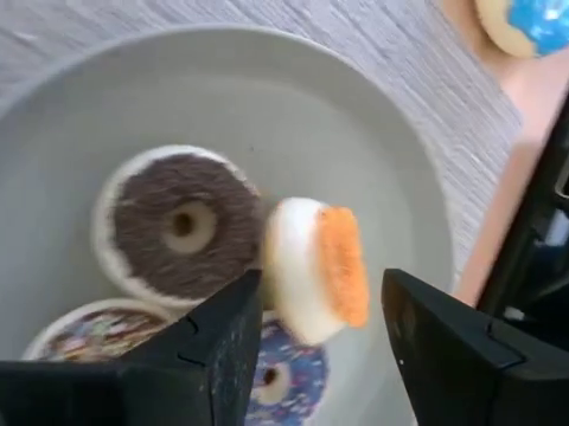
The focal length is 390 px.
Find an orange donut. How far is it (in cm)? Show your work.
Pixel: (314, 266)
Opposite edges: (302, 198), (325, 341)
Span in the image = √((325 − 302)² + (341 − 198)²) = 145 px
True span ≈ 4.6 cm
Distance from the camera = focal length × true span / span in the image = 390 × 4.6 / 145 = 12.4 cm
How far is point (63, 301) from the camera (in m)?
0.11
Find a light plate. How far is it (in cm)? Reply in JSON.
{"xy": [1, 178], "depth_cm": 9.8}
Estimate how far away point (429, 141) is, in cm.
19.1
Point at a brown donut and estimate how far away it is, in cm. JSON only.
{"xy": [176, 225], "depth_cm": 11.3}
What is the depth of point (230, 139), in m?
0.14
